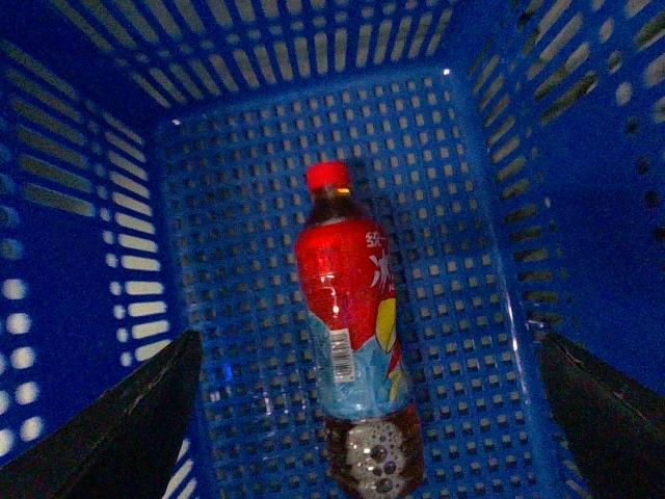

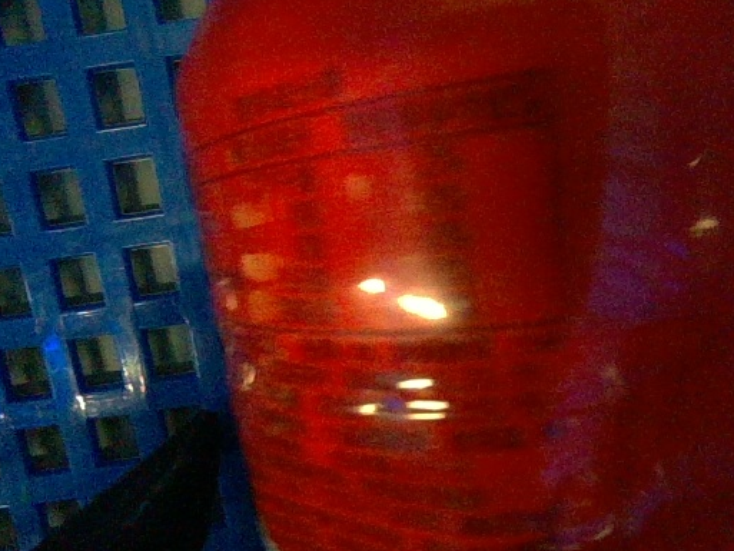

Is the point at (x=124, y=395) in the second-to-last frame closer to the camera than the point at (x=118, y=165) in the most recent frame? Yes.
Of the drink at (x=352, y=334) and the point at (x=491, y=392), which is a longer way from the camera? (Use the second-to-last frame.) The point at (x=491, y=392).
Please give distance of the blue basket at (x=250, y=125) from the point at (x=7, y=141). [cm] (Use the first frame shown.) 16.9 cm.
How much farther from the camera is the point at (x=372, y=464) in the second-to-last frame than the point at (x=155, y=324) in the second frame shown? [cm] 16.1 cm.
